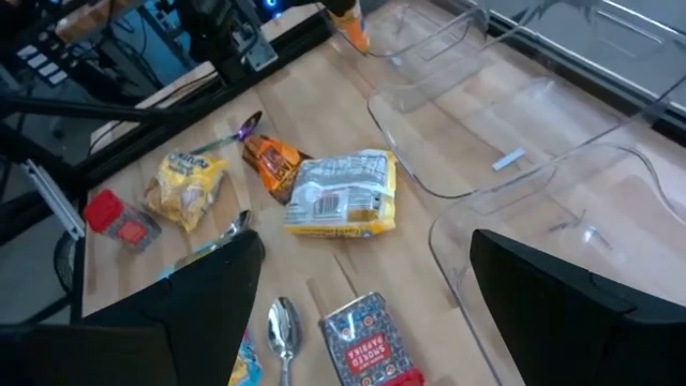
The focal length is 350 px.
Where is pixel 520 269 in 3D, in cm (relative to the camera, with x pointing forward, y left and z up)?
(8.7, -4.5, -2.0)

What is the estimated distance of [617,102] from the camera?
0.38 meters

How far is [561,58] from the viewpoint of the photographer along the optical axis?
17.04 inches

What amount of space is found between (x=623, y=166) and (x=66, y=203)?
0.80 m

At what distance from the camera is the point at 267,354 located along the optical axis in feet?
1.22

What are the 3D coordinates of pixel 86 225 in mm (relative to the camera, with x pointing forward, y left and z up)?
(605, 446, -61)

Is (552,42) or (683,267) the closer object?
(683,267)

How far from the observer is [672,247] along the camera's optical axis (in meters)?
0.30

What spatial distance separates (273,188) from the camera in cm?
49.6

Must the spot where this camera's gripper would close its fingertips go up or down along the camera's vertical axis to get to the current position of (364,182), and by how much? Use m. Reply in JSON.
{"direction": "up", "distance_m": 0.028}

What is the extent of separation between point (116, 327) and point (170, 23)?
108.74 inches

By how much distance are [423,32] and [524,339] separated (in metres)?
0.58

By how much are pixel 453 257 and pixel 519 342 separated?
11.09 inches

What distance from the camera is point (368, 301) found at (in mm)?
322

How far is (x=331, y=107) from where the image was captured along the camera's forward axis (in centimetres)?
55.1

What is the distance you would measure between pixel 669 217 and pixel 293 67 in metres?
0.57

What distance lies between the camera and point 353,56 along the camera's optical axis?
1.983 feet

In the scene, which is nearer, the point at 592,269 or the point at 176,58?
the point at 592,269

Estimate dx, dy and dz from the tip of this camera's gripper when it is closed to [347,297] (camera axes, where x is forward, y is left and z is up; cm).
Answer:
(26.9, 0.3, -9.7)

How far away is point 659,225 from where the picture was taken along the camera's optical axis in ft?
1.03

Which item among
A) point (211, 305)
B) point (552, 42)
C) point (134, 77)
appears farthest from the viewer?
point (134, 77)

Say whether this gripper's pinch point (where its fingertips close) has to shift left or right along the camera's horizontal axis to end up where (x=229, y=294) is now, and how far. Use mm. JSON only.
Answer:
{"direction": "left", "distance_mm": 37}

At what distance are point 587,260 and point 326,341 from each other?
0.828 ft

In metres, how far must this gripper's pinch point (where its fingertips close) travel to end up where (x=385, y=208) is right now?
0.28

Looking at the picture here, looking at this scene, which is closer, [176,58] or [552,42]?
[552,42]

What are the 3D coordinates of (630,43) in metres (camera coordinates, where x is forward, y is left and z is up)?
(0.333, -0.280, 0.142)

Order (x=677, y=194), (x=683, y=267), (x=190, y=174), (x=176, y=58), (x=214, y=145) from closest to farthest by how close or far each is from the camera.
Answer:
(x=683, y=267) < (x=677, y=194) < (x=190, y=174) < (x=214, y=145) < (x=176, y=58)
